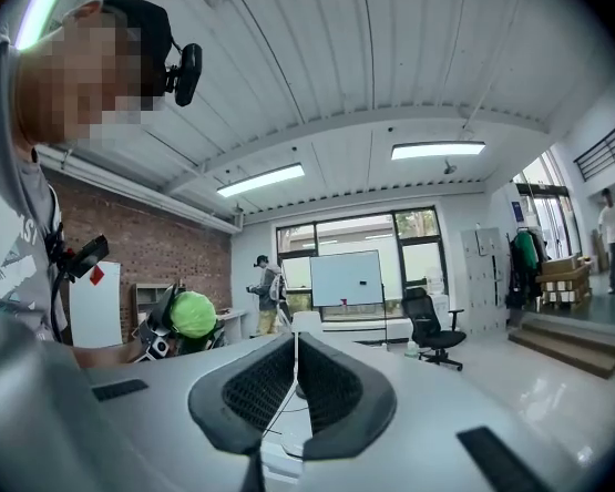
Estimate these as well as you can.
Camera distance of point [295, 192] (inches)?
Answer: 118.5 in
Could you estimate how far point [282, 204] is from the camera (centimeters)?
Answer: 348.8 cm
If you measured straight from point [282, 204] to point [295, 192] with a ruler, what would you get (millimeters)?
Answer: 584 mm
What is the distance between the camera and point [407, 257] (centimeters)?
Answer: 311.2 cm
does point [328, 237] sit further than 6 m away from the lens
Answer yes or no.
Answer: no
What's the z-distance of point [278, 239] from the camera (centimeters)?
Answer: 389.1 cm
